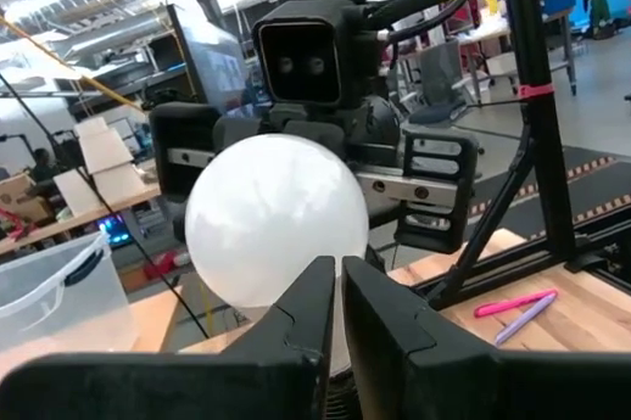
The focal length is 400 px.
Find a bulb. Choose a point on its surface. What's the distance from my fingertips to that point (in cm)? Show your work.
Where the fingertips would meet: pixel (342, 274), depth ≈ 11.0 cm
Bulb: pixel (275, 219), depth ≈ 12.3 cm
Forward = object depth − fingertip depth = 12.3 − 11.0 = 1.3 cm
Right of the fingertips ≈ -1.9 cm
Down from the fingertips ≈ -1.5 cm
Straight-line distance = √(forward² + right² + down²) = √(1.3² + (-1.9)² + (-1.5)²) = 2.7 cm
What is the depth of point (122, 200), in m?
2.352
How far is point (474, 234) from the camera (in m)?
0.697
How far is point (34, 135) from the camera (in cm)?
510.2
